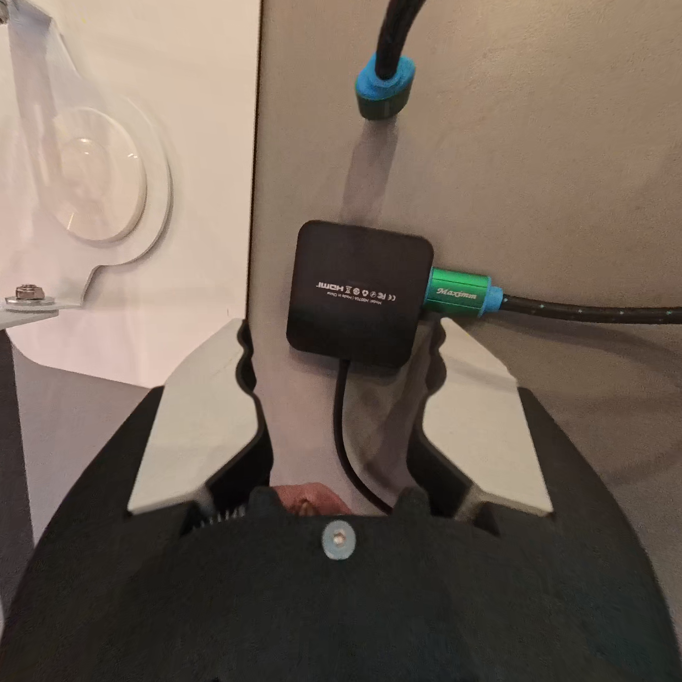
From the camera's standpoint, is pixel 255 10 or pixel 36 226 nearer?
pixel 255 10

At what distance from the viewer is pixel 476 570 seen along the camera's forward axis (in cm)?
4.5

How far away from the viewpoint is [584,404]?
13.6 centimetres

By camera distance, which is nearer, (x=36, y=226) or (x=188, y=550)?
(x=188, y=550)

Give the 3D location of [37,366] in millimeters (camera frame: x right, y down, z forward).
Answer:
(-206, 17, 195)

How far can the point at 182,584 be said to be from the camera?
4.4cm

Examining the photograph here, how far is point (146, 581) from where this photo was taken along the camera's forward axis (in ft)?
0.14

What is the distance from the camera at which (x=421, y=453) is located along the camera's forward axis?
6.9cm

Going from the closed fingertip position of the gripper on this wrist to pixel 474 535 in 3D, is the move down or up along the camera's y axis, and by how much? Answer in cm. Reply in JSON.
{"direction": "down", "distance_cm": 4.4}

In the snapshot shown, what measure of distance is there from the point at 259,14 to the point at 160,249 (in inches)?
4.55

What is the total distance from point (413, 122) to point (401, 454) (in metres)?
0.16

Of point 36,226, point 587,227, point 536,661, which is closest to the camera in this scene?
point 536,661

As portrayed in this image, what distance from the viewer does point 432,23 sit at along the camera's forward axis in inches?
4.56

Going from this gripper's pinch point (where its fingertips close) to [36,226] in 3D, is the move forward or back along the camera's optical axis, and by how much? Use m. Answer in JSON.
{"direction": "forward", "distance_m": 0.021}

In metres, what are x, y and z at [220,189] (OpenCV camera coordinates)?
(-0.060, -0.076, 0.143)

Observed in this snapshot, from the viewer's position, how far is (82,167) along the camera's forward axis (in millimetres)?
146

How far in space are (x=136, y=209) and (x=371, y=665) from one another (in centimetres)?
18.8

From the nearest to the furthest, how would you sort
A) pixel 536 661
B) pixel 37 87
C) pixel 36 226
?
pixel 536 661
pixel 37 87
pixel 36 226

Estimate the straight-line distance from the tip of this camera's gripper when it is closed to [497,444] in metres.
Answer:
0.09

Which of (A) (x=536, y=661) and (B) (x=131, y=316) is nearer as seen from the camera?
(A) (x=536, y=661)

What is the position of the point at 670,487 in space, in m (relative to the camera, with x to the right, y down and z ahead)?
(0.158, 0.070, 0.137)

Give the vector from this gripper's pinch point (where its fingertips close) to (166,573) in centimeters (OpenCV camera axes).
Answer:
(-2.8, 4.7, -9.8)

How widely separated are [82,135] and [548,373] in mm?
255

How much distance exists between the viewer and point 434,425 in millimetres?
74

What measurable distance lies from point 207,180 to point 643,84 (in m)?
0.18

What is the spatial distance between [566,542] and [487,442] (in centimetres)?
2.2

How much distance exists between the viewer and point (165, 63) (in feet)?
0.44
